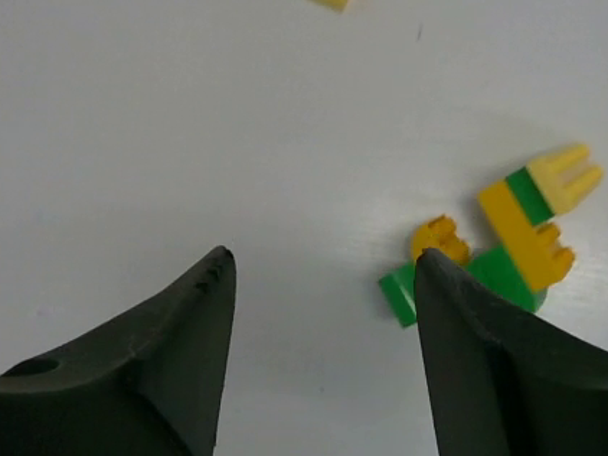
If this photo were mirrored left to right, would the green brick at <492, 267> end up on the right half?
no
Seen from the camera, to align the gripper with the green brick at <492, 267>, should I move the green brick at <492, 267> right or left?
left
